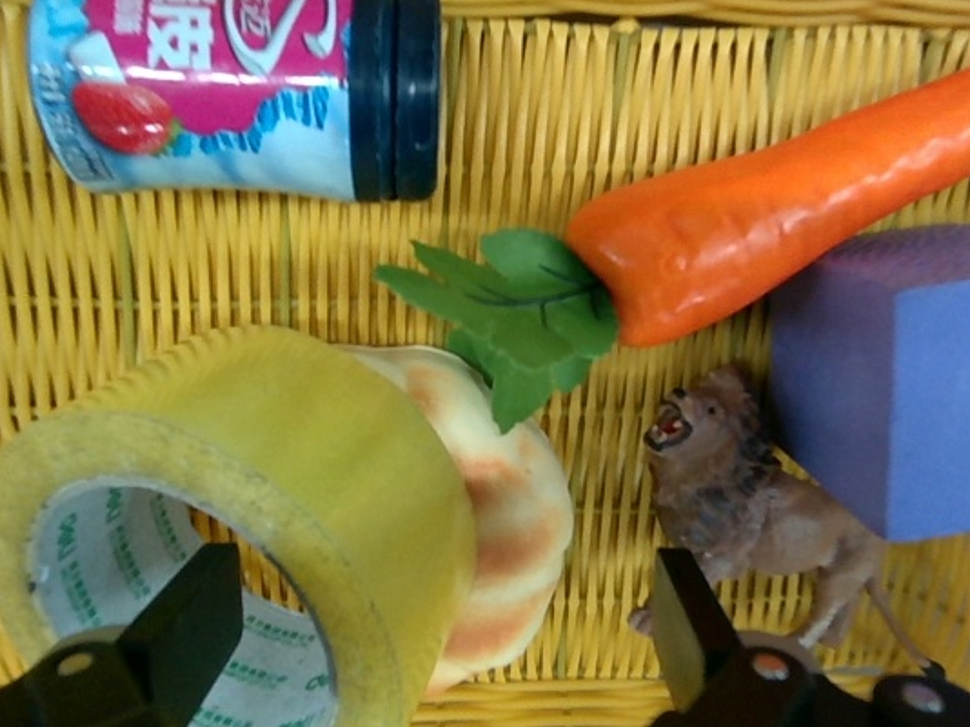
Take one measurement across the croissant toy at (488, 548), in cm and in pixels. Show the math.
Real size ≈ 9.3 cm
Opposite edges: (442, 351), (514, 659)
Size in pixels = √((514 − 442)² + (659 − 351)²) = 316 px
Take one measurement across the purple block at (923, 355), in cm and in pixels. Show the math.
Real size ≈ 8.1 cm
Opposite edges: (923, 228), (923, 538)
Size in pixels = 538 − 228 = 310 px
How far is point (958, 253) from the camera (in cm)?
16.8
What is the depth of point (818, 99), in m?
0.191
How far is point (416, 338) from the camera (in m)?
0.205
